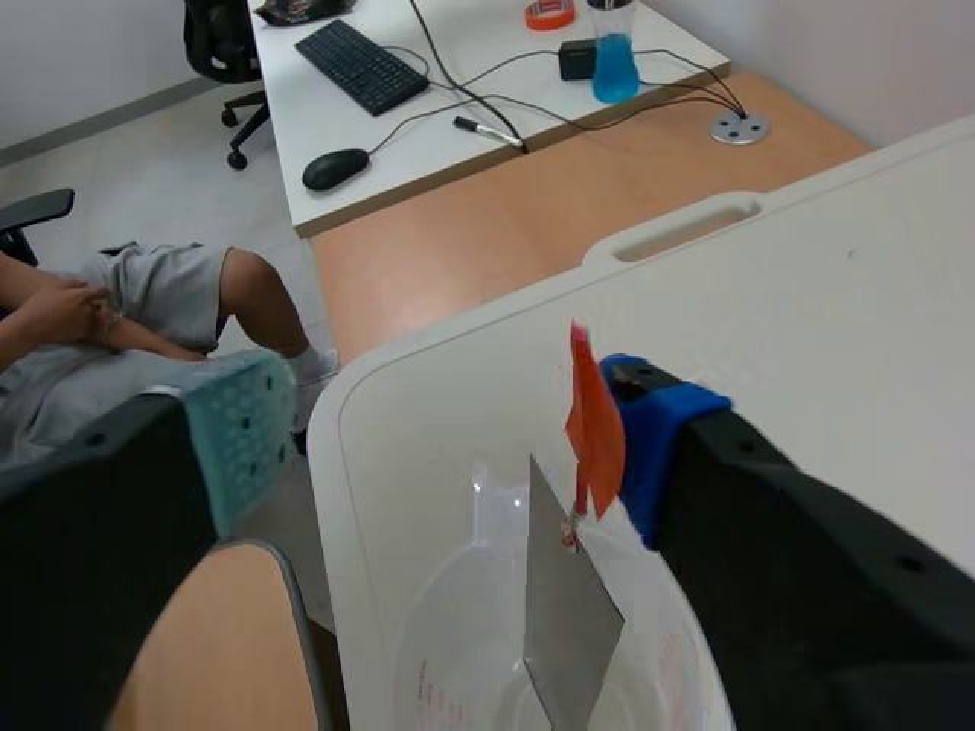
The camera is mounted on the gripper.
Can I get the width of the blue solution (m)? Tell me briefly.
=> I'd estimate 0.056 metres.
What depth does the camera see the handle @ (686,224) at (m)? Tell me briefly.
=> I'd estimate 0.403 metres.
Quick check: how far is the handle @ (686,224) from the keyboard @ (367,72) (m)? Tell me briefly.
=> It comes to 0.848 metres.
